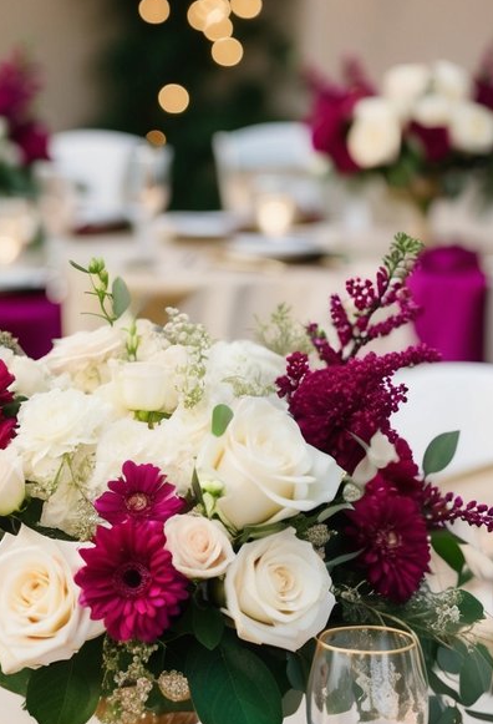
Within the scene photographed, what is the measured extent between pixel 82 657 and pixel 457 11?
6.85m

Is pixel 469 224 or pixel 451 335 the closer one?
pixel 451 335

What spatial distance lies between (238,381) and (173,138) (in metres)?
6.02

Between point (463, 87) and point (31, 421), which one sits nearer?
point (31, 421)

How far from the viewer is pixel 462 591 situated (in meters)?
1.47

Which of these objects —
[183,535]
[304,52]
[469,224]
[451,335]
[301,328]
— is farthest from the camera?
[304,52]

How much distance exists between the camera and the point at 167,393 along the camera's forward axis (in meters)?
1.44

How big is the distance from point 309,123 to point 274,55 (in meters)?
3.29

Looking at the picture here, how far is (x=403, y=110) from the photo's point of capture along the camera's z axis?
4.16m

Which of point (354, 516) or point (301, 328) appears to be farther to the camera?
point (301, 328)

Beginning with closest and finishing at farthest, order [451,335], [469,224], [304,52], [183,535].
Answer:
[183,535], [451,335], [469,224], [304,52]

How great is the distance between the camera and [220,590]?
1362mm

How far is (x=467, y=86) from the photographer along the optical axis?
427 cm

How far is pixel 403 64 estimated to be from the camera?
7756mm

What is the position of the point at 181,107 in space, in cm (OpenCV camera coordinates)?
(-26, -100, 742)

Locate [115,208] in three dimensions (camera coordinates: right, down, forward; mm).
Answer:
(-364, -424, 5192)

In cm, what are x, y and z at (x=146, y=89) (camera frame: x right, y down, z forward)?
(-39, -107, 738)

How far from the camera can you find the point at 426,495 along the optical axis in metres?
1.47

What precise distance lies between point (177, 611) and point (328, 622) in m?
0.15

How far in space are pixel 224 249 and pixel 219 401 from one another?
2982 millimetres

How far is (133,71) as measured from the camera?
737cm

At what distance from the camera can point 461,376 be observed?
292cm

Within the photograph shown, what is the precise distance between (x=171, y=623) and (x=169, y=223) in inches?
138
